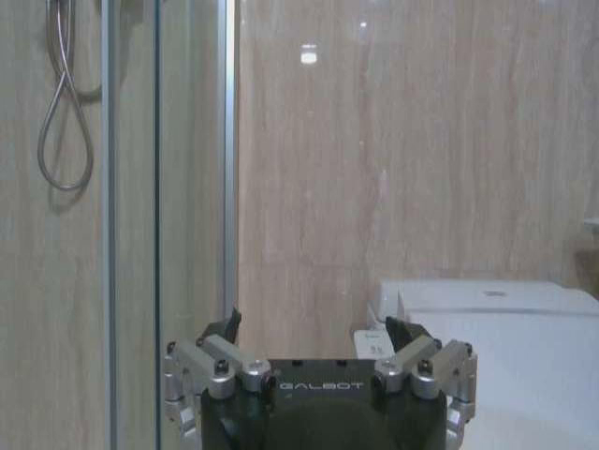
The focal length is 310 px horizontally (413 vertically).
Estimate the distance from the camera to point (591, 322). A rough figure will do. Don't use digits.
Four hundred ninety-eight millimetres
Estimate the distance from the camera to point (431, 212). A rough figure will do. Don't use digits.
Eight hundred fifty-one millimetres
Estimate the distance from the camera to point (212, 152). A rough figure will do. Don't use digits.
Eight hundred ten millimetres
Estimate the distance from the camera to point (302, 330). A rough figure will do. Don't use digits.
Eight hundred thirty-nine millimetres
